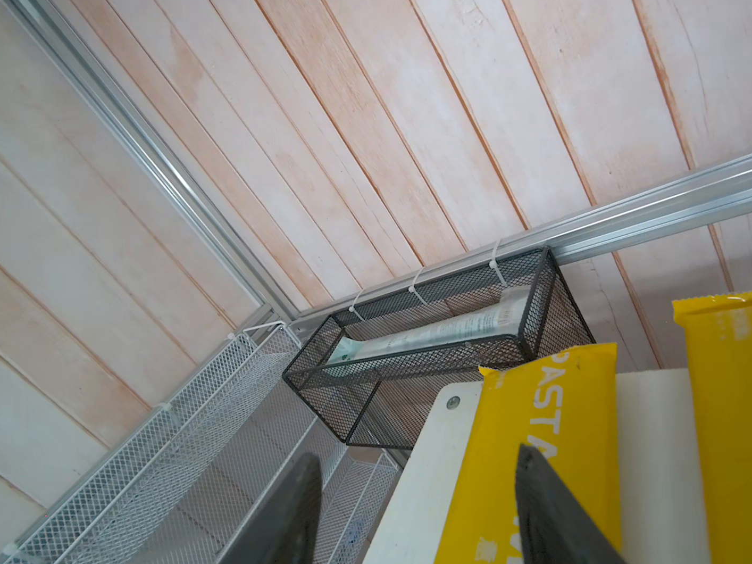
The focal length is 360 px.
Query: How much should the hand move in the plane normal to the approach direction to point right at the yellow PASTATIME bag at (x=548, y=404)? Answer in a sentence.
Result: You'd move 7.3cm right and 6.6cm down.
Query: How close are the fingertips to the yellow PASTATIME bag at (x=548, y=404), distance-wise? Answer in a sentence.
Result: It measures 13.1cm.
